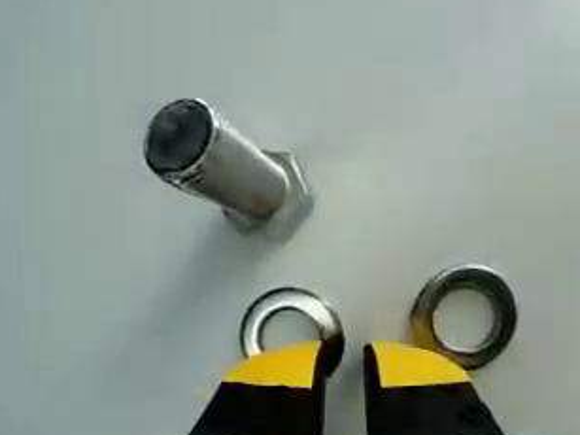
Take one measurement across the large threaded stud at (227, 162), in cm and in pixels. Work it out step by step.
True size ≈ 1.6 cm
Opposite edges: (207, 198), (243, 136)
Apparent size = sqrt((243 - 207)^2 + (198 - 136)^2) = 72 px
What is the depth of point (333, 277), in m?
0.129
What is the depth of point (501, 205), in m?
0.128
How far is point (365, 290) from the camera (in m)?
0.127
